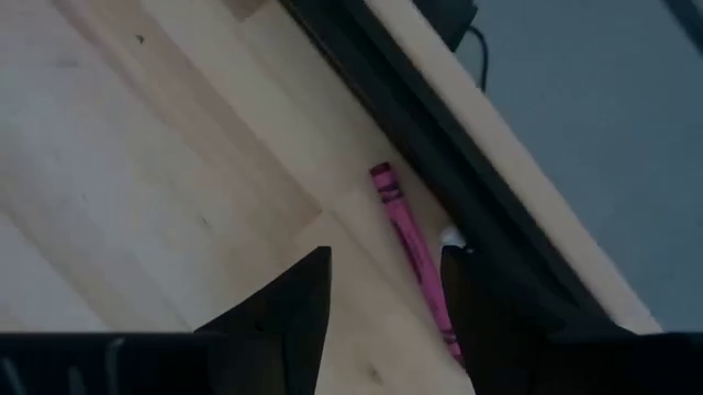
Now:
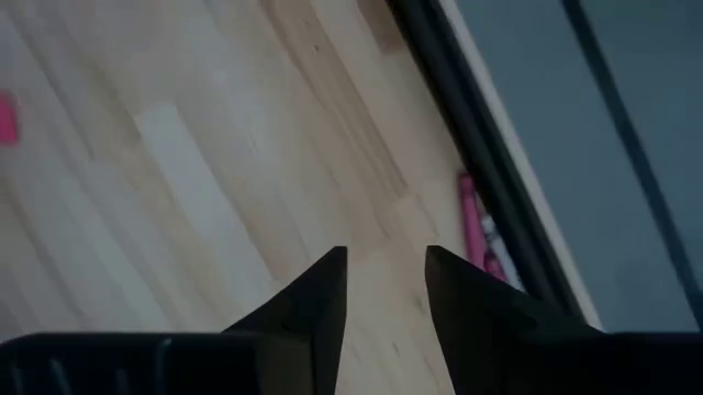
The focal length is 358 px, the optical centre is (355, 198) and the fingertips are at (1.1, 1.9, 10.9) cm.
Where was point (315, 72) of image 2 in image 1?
[146, 72]
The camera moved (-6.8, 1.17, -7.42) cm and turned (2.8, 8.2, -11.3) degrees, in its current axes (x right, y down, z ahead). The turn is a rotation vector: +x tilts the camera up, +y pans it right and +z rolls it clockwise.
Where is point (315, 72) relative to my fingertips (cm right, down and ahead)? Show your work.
In image 1: (146, 72)
Lens distortion: small
With the camera's turn undone = (146, 72) rotated by (-2.8, -8.2, 11.3) degrees = (107, 34)
Parallax in x = 107 - 315 = -208 px
Pixels from centre = 107 - 355 = -248 px
Depth = (focal length * move right - pixels from centre * move ahead) / parallax = (358 * (-6.8) - (-248) * (-7.42)) / (-208) = (-2434.4 - 1840.16) / (-208) = -4274.56 / (-208) = 20.6 cm
Right of the camera = (x - centre x) * depth / focal length = (315 - 355) * 20.6 / 358 = -2.3 cm
Down from the camera = (y - centre y) * depth / focal length = (72 - 198) * 20.6 / 358 = -7.3 cm
From the fingertips = (right, down, depth) - fingertips = (-2.3, -7.3, 20.6) - (1.1, 1.9, 10.9) = (-3.4, -9.2, 9.7) cm
Is that point where the fingertips would close? no
